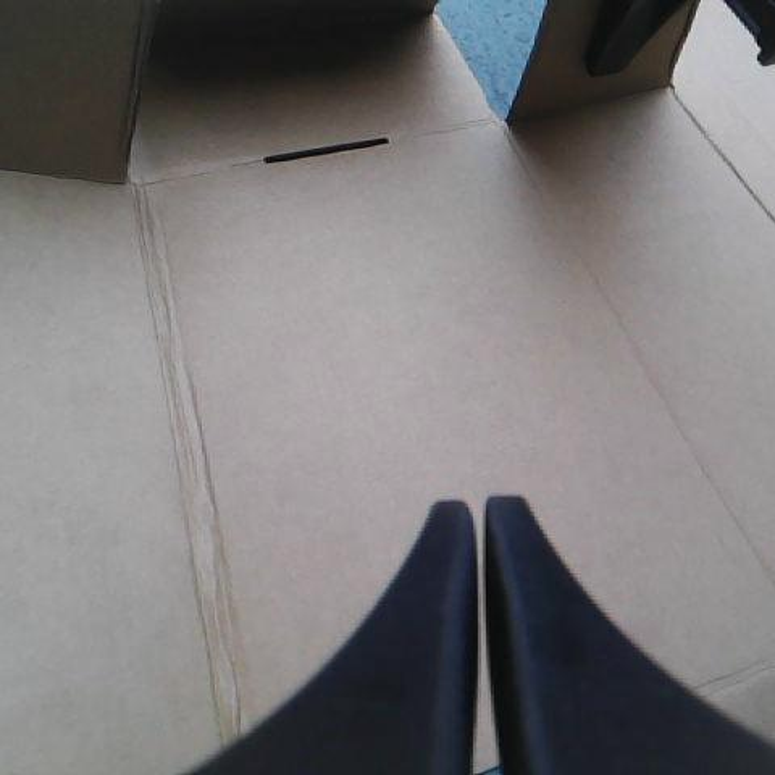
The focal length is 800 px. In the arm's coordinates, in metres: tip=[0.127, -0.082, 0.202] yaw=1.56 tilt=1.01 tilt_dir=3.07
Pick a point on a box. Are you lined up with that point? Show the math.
Box: at (444, 323)
Going straight down, the gripper lands at: (435, 749)
Error right in the picture ≈ 0.002 m
Error up in the picture ≈ 0.159 m
Picture right, in the arm's axes = (cos(yaw), sin(yaw)) = (cos(1.56), sin(1.56)) = (0.011, 1.000)
Picture up, in the arm's axes = (-sin(yaw), cos(yaw)) = (-1.000, 0.011)
Move = error right × picture right + error up × picture up = 0.002 × (0.011, 1.000) + 0.159 × (-1.000, 0.011) = (-0.159, 0.004) m
Goal = tip + move = (0.127, -0.082) + (-0.159, 0.004) = (-0.032, -0.078) m
Length of the move = √((-0.159)² + 0.004²) = 0.159 m
Lined up (within 0.02 m)? 0.159 ≥ 0.02, so no
